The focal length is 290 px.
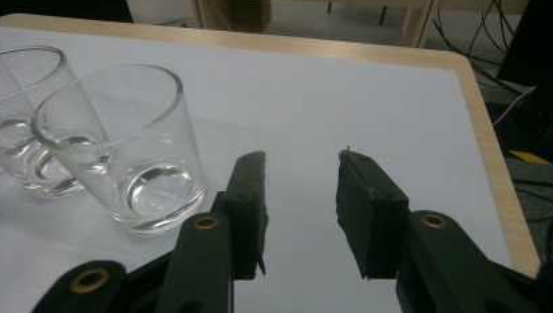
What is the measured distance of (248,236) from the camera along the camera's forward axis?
0.078 metres

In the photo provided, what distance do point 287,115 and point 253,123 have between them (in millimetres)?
32

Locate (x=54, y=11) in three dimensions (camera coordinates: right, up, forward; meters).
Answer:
(-0.954, 0.624, 1.235)

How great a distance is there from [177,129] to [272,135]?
11.3 cm

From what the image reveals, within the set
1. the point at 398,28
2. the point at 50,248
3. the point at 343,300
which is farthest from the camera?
the point at 398,28

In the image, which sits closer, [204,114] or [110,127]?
[110,127]

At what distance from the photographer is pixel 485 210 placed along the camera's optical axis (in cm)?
19.5

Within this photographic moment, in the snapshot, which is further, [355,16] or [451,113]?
[355,16]

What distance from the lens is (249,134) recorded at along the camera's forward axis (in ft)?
0.834

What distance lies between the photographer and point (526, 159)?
1.095 m

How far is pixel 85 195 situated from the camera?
21.4cm

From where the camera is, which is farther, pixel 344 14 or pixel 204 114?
pixel 344 14

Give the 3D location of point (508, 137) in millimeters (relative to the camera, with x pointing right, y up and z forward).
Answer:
(943, 79, 1177)

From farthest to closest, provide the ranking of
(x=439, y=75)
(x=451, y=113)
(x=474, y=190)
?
(x=439, y=75), (x=451, y=113), (x=474, y=190)

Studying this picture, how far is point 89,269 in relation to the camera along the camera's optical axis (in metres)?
0.058

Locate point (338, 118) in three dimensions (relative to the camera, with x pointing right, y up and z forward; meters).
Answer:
(0.056, 0.035, 0.266)

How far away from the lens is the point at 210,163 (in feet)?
0.761

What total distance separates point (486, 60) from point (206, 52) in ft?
6.029

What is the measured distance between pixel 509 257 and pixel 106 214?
0.260 m

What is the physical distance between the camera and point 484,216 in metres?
0.192

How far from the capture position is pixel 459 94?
28.7 cm

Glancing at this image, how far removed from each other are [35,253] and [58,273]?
0.99 inches

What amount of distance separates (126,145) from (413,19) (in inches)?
72.94
